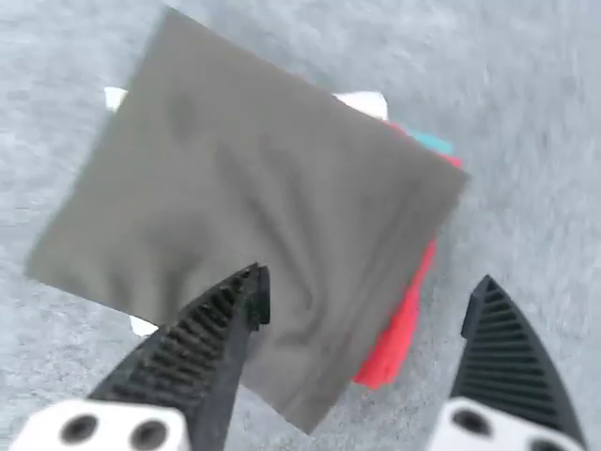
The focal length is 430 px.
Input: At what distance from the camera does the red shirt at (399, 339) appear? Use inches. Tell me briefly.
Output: Maybe 8.8 inches.
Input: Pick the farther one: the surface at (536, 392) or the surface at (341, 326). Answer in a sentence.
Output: The surface at (341, 326) is more distant.
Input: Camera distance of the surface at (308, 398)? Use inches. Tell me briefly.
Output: Looks like 8.3 inches.
